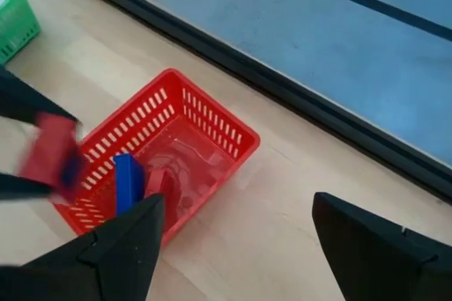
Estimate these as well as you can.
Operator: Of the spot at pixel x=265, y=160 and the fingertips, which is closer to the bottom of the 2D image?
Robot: The fingertips are nearer the bottom of the 2D image than the spot at pixel x=265, y=160.
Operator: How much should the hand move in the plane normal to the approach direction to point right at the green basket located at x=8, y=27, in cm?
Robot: Move the gripper 25.1 cm left and 8.1 cm up.
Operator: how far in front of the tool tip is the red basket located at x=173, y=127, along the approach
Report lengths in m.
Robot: 0.195 m more.
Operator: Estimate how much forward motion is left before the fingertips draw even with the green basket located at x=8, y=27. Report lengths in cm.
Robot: About 26.3 cm, forward only.
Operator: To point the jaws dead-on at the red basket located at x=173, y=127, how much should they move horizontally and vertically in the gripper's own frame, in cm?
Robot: To center the red basket located at x=173, y=127 on the tool axis, the gripper moves 5.5 cm left and 2.0 cm down.
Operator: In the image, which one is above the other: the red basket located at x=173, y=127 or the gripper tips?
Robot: The red basket located at x=173, y=127 appears above the gripper tips in the image.
